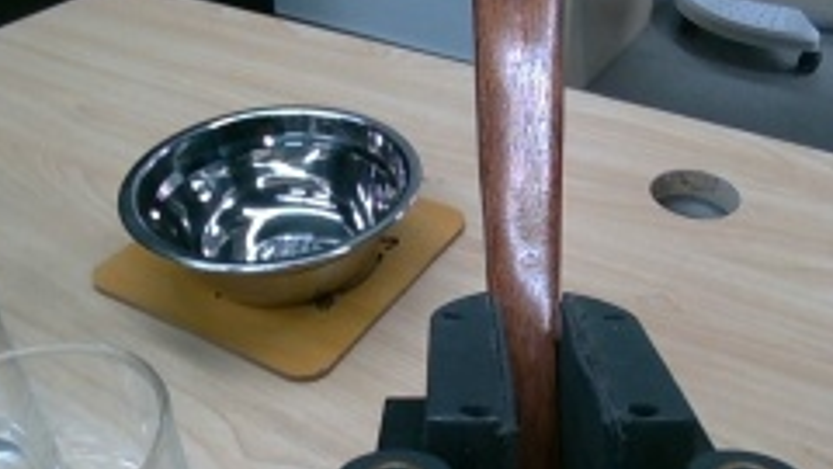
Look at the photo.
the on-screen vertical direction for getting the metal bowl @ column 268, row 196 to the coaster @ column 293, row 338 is down
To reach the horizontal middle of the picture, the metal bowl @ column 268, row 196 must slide right.
